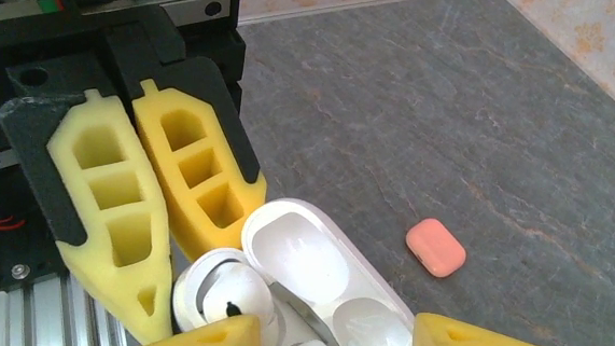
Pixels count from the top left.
Q1. Say the closed coral-pink case near 435,247 is blown leftward. Does it drift toward the middle or the edge of the image?
A1. the middle

Q2. Which direction, right or left, would you tug the closed coral-pink case near 435,247 to get it farther from the middle of the image?
A2. right

